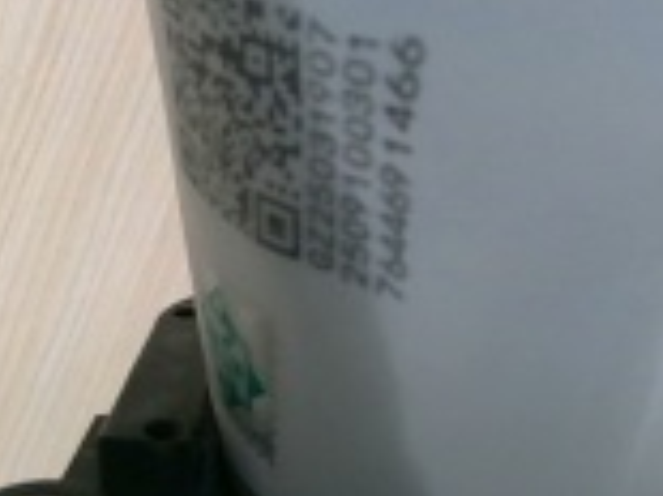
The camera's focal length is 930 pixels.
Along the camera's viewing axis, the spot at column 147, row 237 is 377 mm out.
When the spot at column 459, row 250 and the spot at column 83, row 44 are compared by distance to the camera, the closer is the spot at column 459, row 250.
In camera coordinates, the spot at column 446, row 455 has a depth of 67 mm.
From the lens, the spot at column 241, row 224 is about 67 mm away.
